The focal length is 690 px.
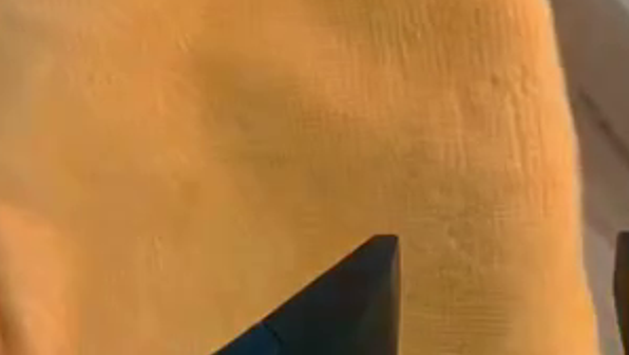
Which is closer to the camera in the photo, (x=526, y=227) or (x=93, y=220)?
(x=526, y=227)

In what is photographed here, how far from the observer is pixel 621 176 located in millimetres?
164

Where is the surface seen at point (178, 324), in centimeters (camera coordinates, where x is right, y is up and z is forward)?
(-3.3, -3.7, 18.6)

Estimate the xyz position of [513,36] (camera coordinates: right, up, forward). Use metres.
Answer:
(0.047, 0.033, 0.157)

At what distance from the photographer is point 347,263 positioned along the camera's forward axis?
9.3 cm

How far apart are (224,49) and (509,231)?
3.30 inches

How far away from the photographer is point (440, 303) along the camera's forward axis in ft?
0.55

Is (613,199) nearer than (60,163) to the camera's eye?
Yes

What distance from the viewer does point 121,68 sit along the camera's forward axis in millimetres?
185

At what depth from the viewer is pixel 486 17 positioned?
0.16 metres

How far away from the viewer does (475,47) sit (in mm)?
159

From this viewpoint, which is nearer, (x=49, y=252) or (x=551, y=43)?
(x=551, y=43)

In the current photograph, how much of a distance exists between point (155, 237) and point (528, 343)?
0.10 m

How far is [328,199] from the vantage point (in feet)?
0.57

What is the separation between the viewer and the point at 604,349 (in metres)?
0.17

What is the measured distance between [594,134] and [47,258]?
0.475 feet

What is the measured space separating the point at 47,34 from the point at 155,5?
30 millimetres

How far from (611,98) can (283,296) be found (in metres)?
0.10

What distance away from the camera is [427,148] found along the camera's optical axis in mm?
164

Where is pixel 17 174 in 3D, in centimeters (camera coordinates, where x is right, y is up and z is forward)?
(-7.5, 0.1, 19.4)
